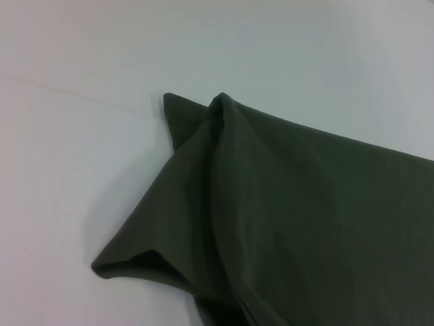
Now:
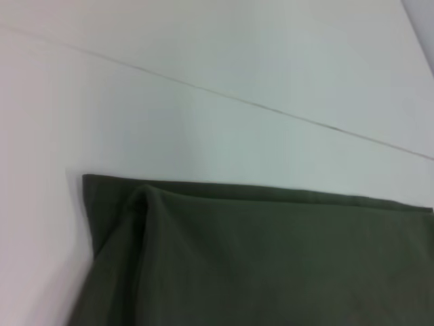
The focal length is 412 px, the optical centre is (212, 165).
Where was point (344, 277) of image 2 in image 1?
out of view
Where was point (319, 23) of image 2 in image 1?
out of view
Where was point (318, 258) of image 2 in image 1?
out of view
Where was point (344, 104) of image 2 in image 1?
out of view
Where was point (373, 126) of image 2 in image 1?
out of view
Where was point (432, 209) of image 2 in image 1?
out of view
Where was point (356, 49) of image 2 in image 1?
out of view
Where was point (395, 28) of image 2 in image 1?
out of view
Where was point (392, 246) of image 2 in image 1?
out of view
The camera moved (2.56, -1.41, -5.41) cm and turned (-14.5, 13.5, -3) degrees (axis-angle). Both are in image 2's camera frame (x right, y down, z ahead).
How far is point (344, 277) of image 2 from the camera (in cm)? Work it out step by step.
Same point in image 1: out of view, so can't triangulate
Depth by eye ~ 41.6 cm
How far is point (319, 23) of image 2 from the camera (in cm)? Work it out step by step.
Same point in image 1: out of view, so can't triangulate
Depth by eye ~ 63.8 cm
